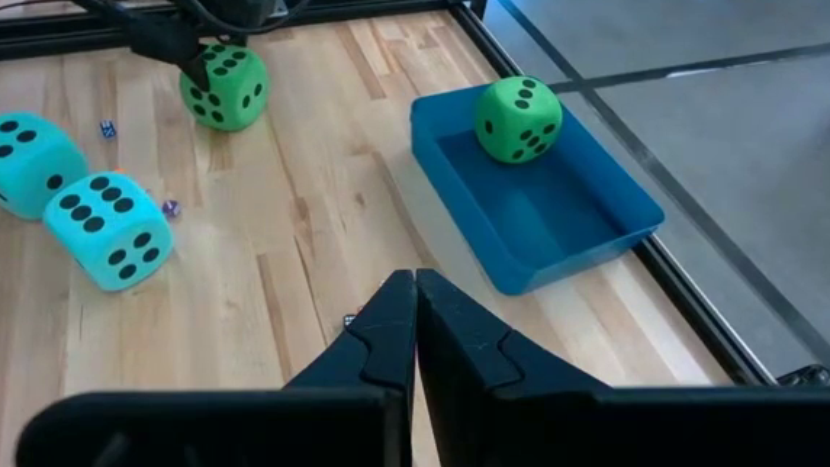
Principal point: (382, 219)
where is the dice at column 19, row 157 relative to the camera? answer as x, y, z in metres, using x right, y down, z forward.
(-0.343, -0.054, 0.447)
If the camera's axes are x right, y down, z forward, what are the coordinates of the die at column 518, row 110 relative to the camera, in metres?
(0.161, -0.119, 0.542)
